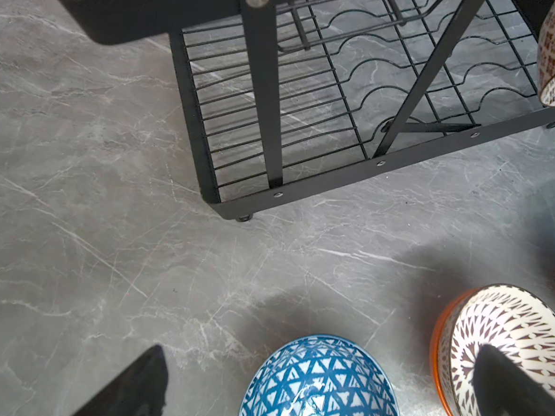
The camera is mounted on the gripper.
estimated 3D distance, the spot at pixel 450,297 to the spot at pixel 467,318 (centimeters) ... 3.9
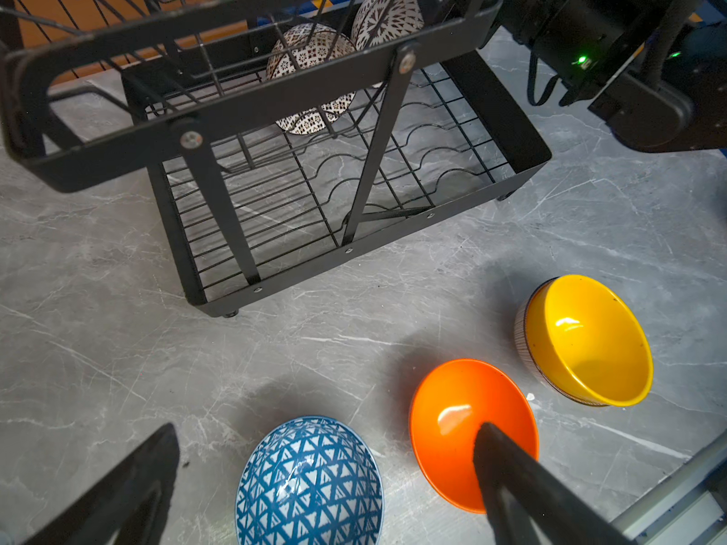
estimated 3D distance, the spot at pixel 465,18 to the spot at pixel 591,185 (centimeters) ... 41.7
